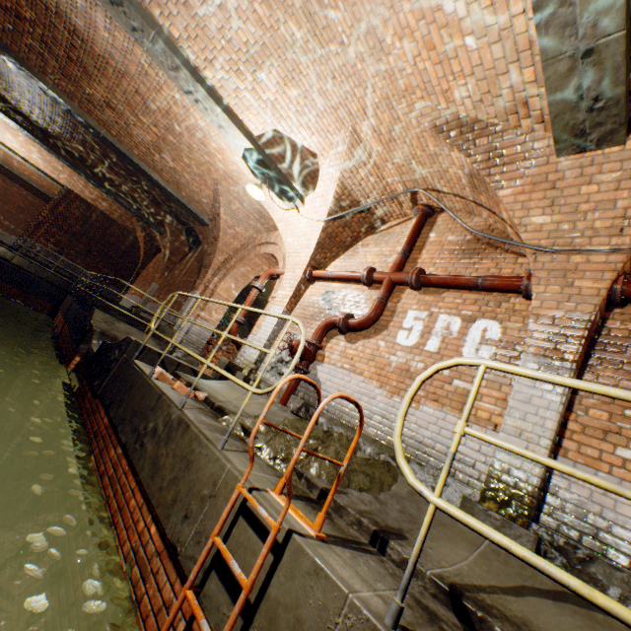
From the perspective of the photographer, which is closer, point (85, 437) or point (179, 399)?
point (179, 399)

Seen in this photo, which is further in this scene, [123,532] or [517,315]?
[517,315]

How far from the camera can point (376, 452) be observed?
13.4 feet

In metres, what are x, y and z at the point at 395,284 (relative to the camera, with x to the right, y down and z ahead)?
(1.39, -0.54, 5.48)

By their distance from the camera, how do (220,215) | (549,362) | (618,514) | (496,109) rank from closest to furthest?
(618,514), (549,362), (496,109), (220,215)

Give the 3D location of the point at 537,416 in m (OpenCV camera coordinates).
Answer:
(2.22, 1.01, 3.15)

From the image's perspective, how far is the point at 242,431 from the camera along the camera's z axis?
3.79 m

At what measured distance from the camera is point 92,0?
16.4 ft

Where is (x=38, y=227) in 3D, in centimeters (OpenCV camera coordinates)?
(-1323, -422, 1509)

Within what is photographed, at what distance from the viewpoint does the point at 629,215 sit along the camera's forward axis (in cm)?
320

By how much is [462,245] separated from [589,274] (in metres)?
1.89

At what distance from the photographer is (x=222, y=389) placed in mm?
5770

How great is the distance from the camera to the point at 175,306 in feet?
38.6

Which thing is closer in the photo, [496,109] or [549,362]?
[549,362]

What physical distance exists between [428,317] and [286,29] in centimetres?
439

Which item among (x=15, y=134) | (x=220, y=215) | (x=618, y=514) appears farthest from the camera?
(x=15, y=134)

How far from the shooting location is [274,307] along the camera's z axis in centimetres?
714

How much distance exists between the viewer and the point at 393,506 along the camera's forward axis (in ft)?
10.0

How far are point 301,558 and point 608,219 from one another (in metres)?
4.24

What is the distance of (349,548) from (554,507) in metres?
2.16

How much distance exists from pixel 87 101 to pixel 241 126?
506 cm

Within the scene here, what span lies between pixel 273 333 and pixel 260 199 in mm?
2800

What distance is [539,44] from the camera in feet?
9.09
